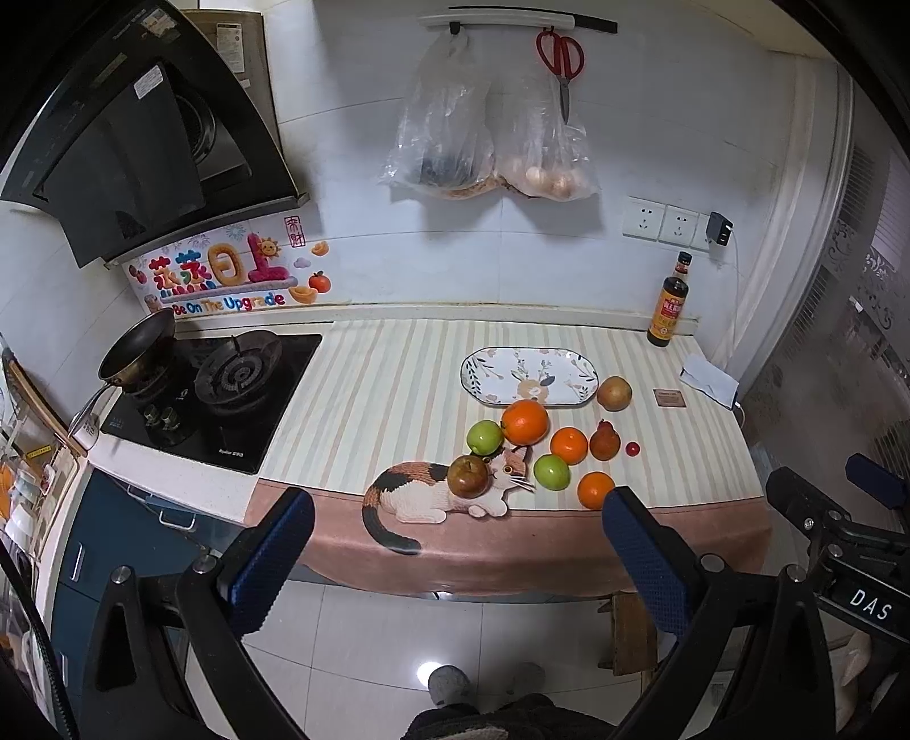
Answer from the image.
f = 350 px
| the brownish fruit @ (469, 473) grip opening | 0.064 metres. |
| distance between the brownish fruit @ (469, 473) and the striped cloth @ (380, 397) | 0.274 metres. |
| farther from camera (the small pan @ (159, 342) vs the brownish fruit @ (469, 473)) | The small pan. |
| real distance the small pan @ (159, 342) to the oval deer-print plate @ (500, 376) | 0.913 metres. |
